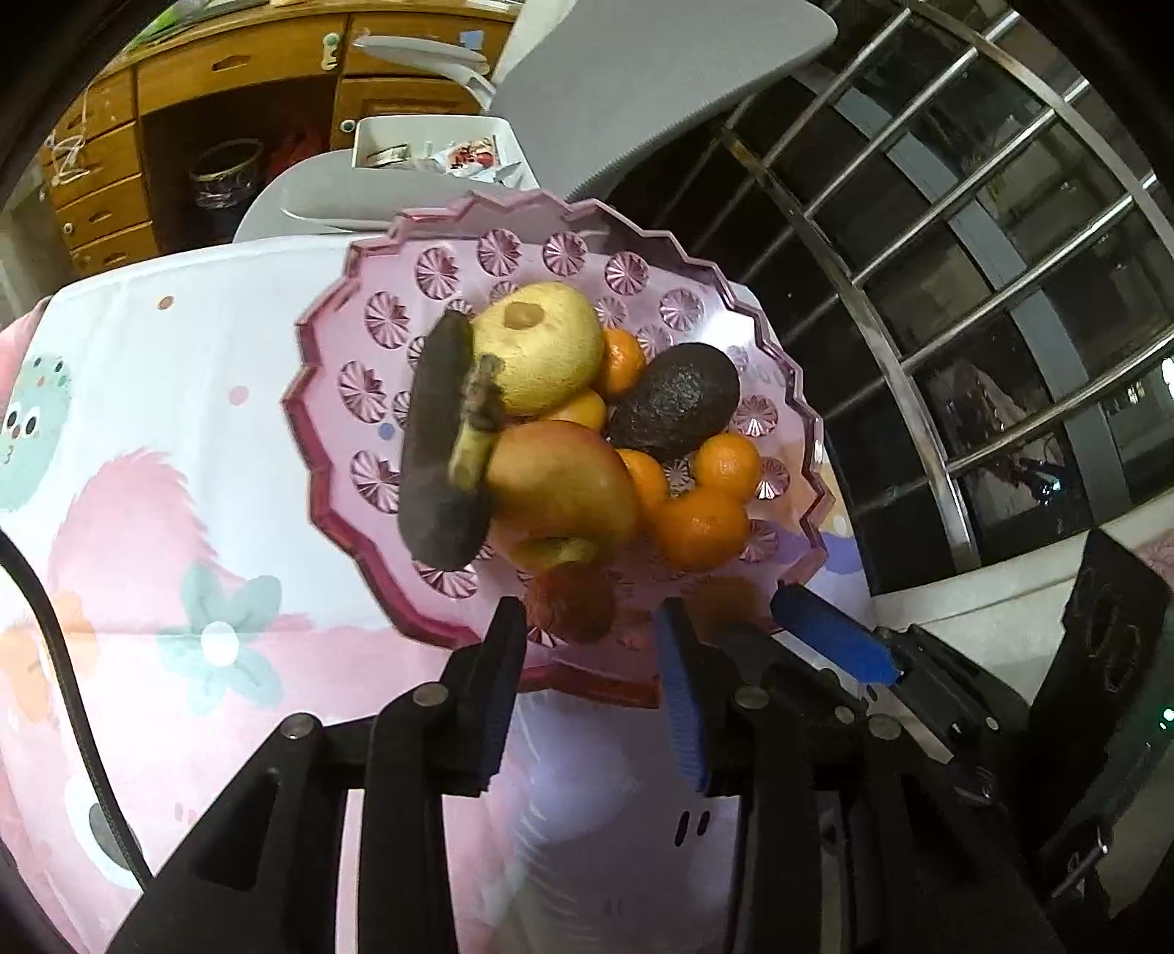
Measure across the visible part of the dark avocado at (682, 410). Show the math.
True size ≈ 4.9 cm
Opposite edges: (641, 377), (713, 435)
Size in pixels = sqrt((713 - 641)^2 + (435 - 377)^2) = 92 px
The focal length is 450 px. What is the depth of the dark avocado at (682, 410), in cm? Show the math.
Depth = focal length * true size / size in pixels = 450 * 4.9 / 92 = 24.0 cm
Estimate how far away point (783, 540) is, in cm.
22.0
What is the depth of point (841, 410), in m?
0.46
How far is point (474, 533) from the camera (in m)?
0.12
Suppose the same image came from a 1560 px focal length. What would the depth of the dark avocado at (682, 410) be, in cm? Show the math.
Depth = focal length * true size / size in pixels = 1560 * 4.9 / 92 = 83.1 cm
